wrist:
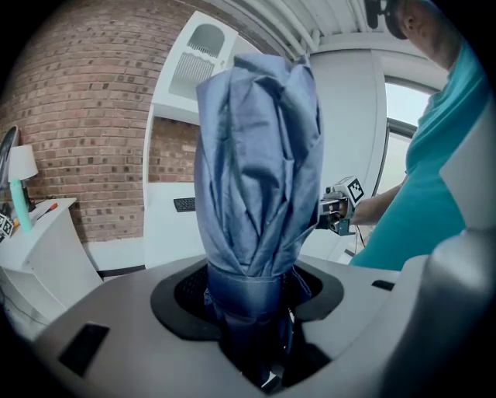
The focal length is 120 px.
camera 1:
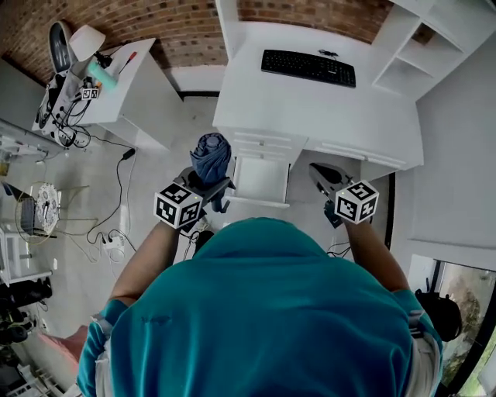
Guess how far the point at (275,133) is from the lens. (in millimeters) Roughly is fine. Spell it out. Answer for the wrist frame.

fifty-six millimetres

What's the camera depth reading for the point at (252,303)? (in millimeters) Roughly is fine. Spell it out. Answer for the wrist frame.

sixty-three millimetres

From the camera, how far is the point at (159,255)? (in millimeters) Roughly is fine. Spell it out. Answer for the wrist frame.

two hundred ninety-five millimetres

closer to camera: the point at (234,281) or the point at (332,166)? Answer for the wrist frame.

the point at (234,281)

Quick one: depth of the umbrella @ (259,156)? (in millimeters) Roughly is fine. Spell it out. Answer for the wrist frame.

fifty-seven millimetres

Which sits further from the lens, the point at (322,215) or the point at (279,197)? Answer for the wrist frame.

the point at (322,215)

